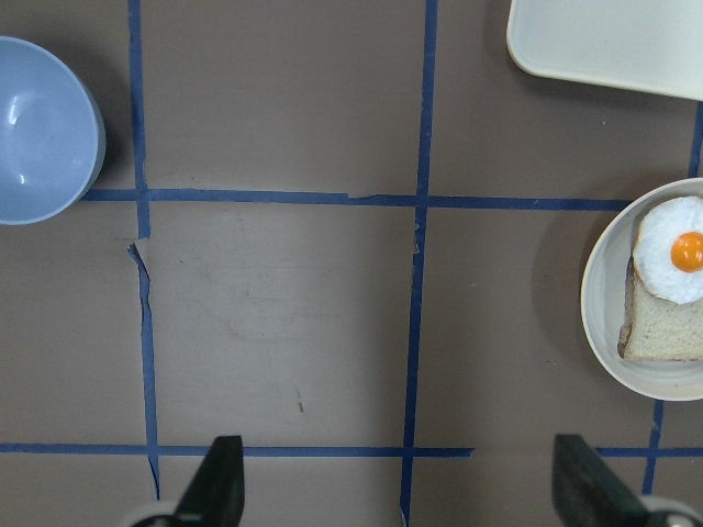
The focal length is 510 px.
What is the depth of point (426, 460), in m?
0.489
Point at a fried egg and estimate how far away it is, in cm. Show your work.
Position in the image: (667, 253)
Edge pixels: (667, 201), (667, 300)
Size in pixels = 300 − 201 = 99 px
True size ≈ 8.5 cm
Distance = focal length × true size ÷ size in pixels = 510 × 8.5 ÷ 99 = 43.8 cm
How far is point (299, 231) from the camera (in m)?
0.446
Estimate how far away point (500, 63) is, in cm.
42.8
